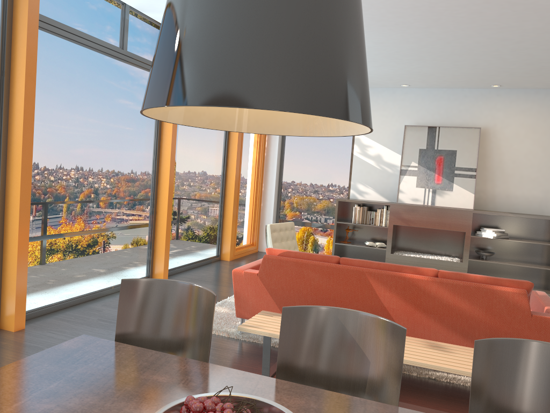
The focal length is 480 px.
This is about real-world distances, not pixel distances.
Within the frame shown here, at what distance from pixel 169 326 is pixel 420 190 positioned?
21.3ft

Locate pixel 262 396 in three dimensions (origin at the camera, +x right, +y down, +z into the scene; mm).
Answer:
(-44, 674, 1654)

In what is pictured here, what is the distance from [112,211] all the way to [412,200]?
4.86 metres

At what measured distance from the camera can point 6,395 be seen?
60.2 inches

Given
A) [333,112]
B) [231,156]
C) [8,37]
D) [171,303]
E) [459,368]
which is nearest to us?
[333,112]

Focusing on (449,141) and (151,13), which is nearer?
(151,13)

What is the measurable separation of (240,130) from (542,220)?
740 centimetres

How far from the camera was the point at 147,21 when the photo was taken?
18.5 ft

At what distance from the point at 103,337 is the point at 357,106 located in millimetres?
3698

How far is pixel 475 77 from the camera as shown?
23.3ft

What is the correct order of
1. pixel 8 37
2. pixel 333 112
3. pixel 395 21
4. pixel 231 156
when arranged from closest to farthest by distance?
pixel 333 112 → pixel 8 37 → pixel 395 21 → pixel 231 156

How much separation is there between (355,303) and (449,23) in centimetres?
305

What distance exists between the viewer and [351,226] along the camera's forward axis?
8.51 metres

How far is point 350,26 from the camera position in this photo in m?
1.02

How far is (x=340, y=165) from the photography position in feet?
28.8

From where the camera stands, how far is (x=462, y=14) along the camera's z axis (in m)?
4.57

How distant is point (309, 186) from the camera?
8.99 meters

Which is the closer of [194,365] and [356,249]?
[194,365]

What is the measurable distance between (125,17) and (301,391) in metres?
4.76

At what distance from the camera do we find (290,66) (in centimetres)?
93

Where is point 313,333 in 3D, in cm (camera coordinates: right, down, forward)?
(15, 53, 191)

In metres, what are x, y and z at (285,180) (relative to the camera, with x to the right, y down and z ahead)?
(0.20, -0.41, 9.15)

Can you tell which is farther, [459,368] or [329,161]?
[329,161]
